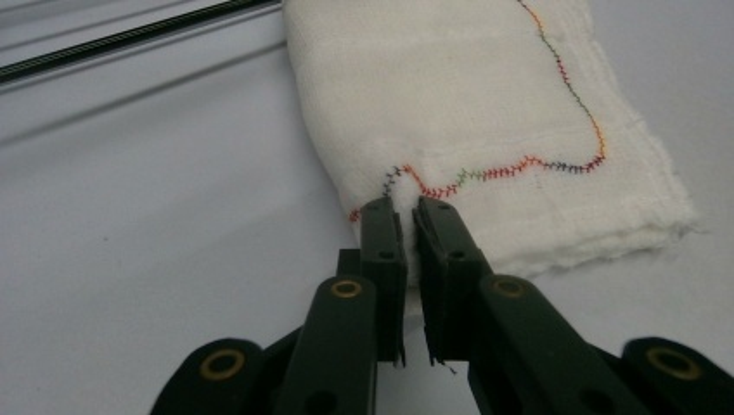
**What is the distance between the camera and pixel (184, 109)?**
13.1 centimetres

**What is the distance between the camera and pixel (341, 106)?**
10.5 centimetres

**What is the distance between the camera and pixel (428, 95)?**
11.1 centimetres

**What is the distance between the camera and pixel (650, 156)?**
12.3 centimetres

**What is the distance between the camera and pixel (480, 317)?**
6.6 centimetres

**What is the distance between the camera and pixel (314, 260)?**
11.7 centimetres

